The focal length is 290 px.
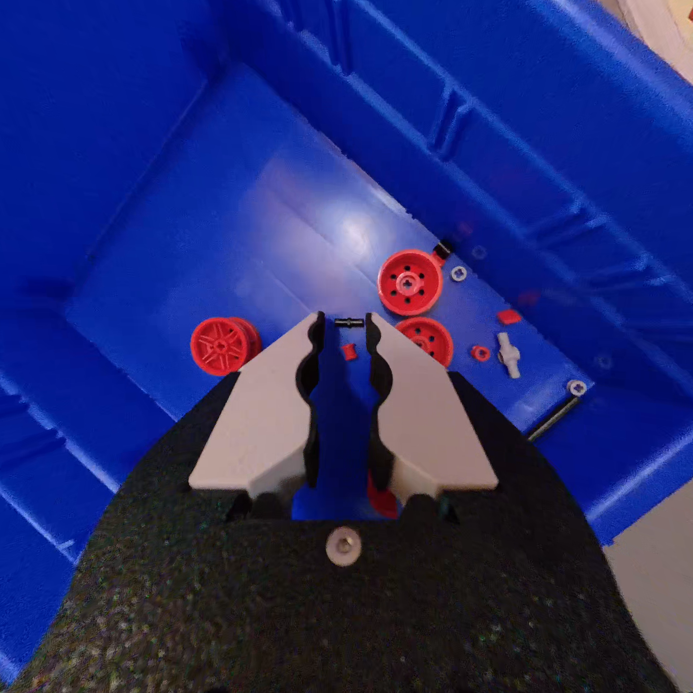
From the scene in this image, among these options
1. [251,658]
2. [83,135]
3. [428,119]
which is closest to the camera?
[251,658]

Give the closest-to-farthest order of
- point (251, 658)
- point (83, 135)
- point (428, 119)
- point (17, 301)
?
point (251, 658)
point (428, 119)
point (83, 135)
point (17, 301)

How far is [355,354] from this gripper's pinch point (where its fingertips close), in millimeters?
21

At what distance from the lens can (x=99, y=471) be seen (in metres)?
0.133

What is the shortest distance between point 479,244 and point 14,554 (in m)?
0.209

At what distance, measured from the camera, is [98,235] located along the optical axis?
17.1 cm

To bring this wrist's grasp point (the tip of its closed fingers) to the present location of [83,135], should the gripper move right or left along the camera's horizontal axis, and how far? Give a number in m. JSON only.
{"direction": "left", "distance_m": 0.121}

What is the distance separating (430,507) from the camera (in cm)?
5.9

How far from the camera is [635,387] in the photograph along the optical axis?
0.417 feet

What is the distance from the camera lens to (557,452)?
141mm

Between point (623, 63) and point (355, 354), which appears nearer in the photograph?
point (623, 63)

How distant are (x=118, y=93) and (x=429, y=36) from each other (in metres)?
0.143

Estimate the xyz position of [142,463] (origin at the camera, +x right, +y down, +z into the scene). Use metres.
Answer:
(-0.048, 0.028, 0.068)

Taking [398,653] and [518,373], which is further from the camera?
[518,373]

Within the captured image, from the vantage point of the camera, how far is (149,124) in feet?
0.492

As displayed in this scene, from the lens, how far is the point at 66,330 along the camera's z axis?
177 mm

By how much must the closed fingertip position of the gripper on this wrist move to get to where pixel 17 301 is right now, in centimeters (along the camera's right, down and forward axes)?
(-18.5, -1.1, 1.1)

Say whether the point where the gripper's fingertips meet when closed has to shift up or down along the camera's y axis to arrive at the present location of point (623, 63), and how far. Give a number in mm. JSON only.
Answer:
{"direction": "up", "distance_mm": 36}

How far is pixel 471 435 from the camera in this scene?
0.075 metres

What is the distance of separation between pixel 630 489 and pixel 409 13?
0.168 metres

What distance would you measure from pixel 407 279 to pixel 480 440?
0.094 metres

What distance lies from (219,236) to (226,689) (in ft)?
0.583

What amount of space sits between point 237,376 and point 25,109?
0.140 metres

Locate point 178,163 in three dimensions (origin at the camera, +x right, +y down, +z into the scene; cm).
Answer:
(-9.5, -10.3, 16.5)

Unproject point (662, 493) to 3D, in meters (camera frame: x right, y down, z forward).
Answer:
(0.117, 0.055, 0.108)

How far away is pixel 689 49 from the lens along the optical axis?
0.132 metres

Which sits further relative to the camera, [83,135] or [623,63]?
[83,135]
